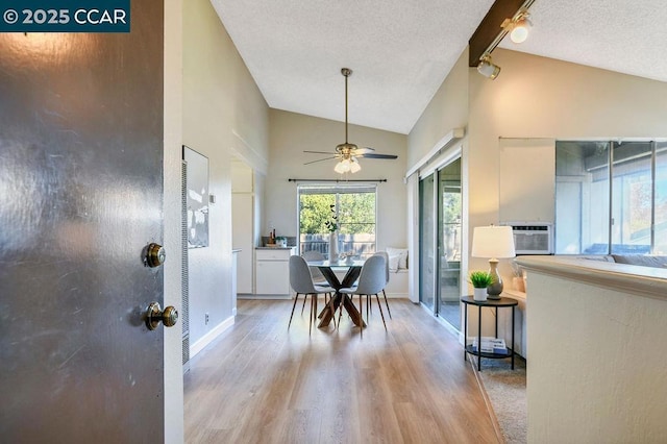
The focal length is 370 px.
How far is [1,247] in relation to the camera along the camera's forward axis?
53 centimetres

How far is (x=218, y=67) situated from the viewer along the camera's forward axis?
396 centimetres

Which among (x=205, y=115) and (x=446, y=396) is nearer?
(x=446, y=396)

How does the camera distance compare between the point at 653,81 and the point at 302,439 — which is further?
the point at 653,81

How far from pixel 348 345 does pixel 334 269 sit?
1.02m

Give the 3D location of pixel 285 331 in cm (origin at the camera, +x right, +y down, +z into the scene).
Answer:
(-55, 126, 420)

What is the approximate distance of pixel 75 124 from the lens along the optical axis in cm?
67

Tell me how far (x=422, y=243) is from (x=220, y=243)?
3193 millimetres

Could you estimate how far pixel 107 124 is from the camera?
0.77 m

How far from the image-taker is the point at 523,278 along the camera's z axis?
11.5ft

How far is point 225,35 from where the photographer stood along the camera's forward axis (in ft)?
13.6

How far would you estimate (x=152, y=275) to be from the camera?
0.97 metres

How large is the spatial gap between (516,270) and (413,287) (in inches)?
97.3

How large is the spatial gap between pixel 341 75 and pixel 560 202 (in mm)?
2937

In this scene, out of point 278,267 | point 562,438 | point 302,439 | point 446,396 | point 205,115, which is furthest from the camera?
point 278,267

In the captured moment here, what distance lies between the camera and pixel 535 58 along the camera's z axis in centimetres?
360

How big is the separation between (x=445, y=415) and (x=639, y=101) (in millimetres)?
3683

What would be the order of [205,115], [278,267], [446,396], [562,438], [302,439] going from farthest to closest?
[278,267]
[205,115]
[446,396]
[302,439]
[562,438]

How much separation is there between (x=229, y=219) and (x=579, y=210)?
3844mm

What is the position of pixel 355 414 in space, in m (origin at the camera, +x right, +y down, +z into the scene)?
(0.14, 1.22, 2.32)

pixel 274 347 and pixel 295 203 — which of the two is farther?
pixel 295 203

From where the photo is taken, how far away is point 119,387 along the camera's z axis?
2.67 ft

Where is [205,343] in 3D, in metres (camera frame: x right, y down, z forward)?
(-1.26, 1.20, 3.62)
